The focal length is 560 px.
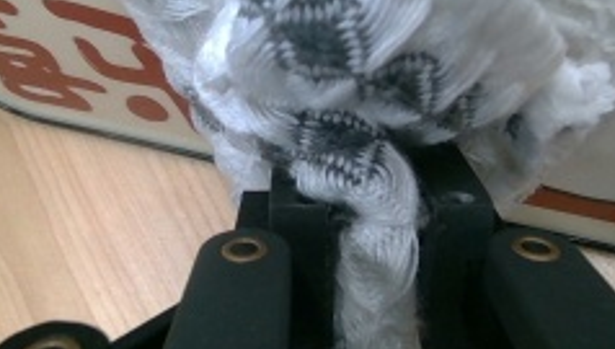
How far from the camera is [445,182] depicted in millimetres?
79

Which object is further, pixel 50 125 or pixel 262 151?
pixel 50 125

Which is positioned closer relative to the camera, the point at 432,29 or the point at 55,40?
the point at 432,29

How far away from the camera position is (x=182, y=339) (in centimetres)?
5.7

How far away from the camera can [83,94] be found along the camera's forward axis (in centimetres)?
16.2

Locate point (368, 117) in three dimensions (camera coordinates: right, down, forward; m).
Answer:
(0.008, -0.008, 0.077)

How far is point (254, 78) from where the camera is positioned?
0.07 meters

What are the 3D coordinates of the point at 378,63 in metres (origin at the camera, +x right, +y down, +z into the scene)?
(0.009, -0.014, 0.070)

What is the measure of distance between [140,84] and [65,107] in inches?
1.84

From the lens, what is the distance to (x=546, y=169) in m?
0.09

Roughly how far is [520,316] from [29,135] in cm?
18.7

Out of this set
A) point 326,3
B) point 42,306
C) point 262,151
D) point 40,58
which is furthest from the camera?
point 42,306

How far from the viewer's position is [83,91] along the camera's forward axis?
15.9cm

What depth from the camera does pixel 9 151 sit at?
0.20m

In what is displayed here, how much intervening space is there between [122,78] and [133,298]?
68 millimetres

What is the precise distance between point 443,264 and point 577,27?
0.04m

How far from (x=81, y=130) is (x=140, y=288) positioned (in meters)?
0.06

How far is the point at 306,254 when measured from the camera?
0.08m

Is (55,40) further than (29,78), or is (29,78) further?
(29,78)

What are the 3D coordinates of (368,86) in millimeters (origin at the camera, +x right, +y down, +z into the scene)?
(8, -12, 73)

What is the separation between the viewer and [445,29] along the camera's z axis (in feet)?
0.22

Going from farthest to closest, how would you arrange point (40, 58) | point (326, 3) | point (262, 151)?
point (40, 58), point (262, 151), point (326, 3)

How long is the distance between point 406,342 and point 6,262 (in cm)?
16.0
